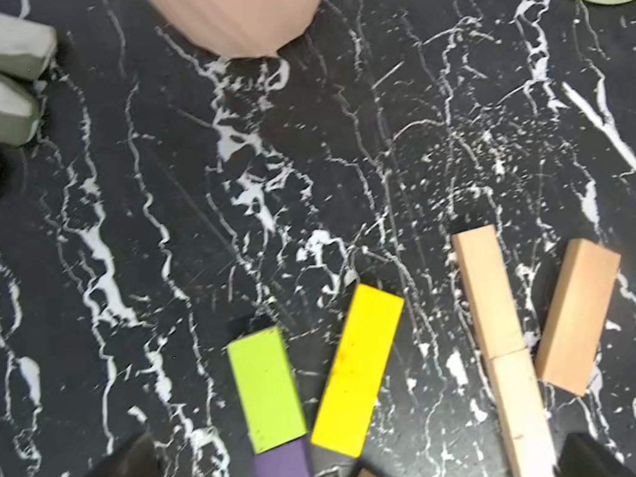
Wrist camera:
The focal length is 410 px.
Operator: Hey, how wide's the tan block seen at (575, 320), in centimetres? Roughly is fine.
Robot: 4 centimetres
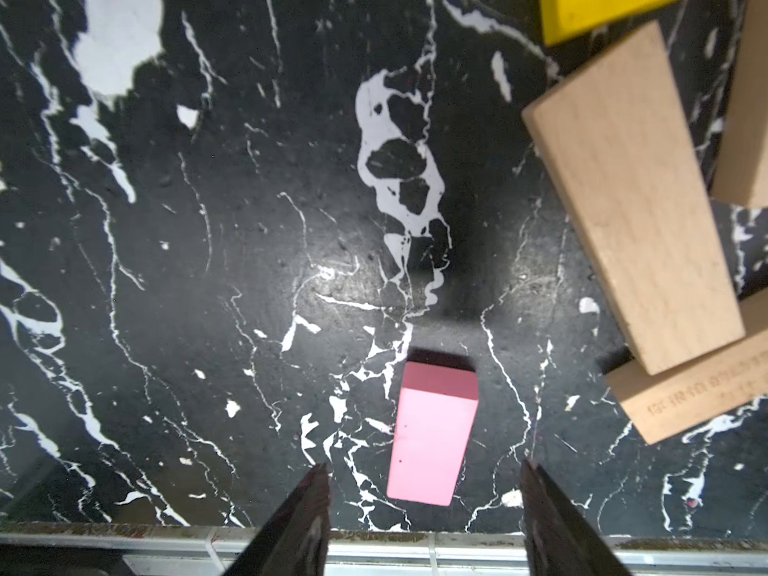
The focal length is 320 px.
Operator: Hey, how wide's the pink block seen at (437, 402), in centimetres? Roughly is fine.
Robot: 3 centimetres
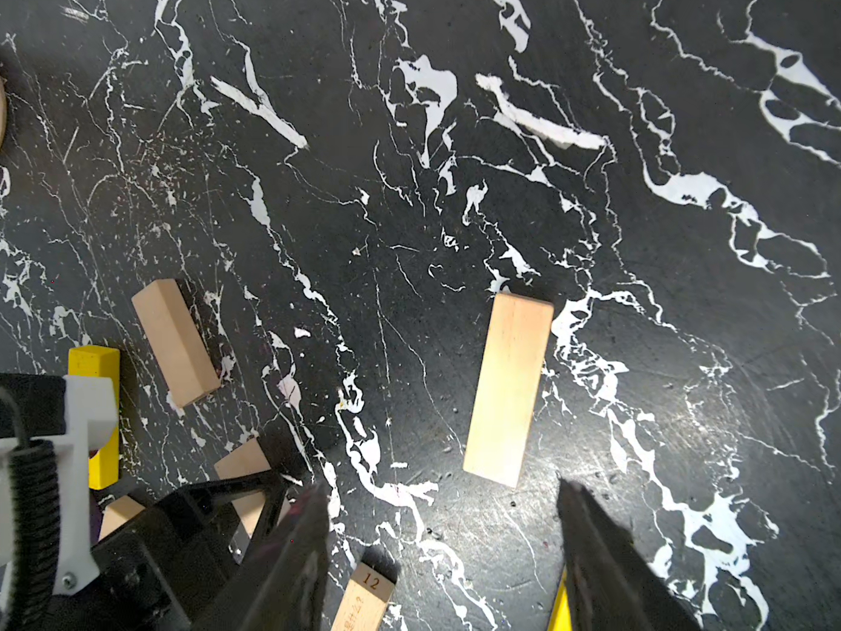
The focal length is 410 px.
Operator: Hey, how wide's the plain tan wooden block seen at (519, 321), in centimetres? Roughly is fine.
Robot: 3 centimetres
